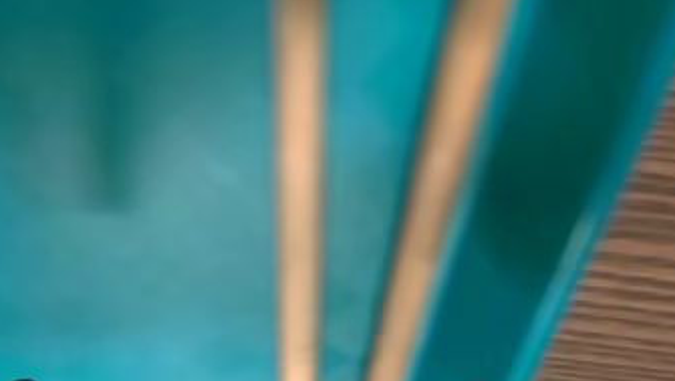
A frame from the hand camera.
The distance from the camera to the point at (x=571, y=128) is 10.4cm.
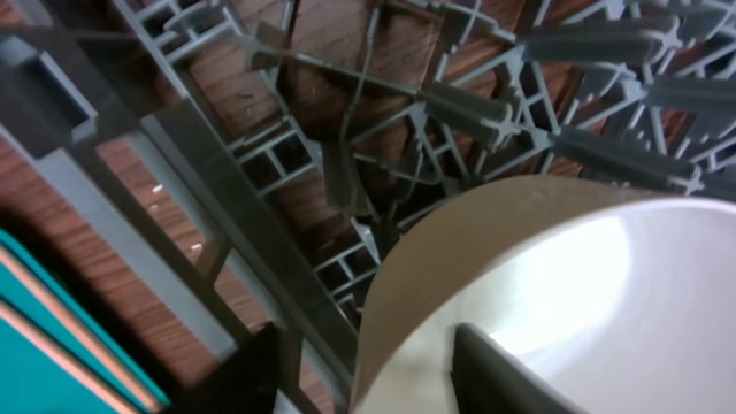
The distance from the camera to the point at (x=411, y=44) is 18.0cm.
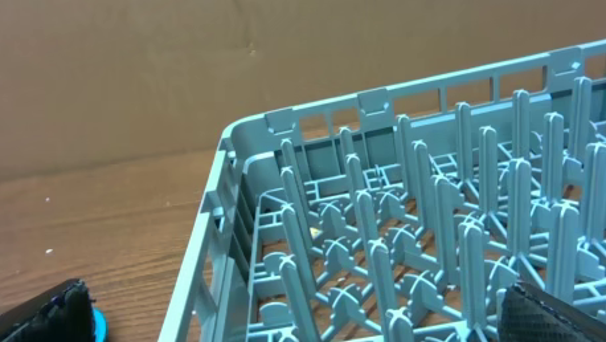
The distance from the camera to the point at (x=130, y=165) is 67.8cm.
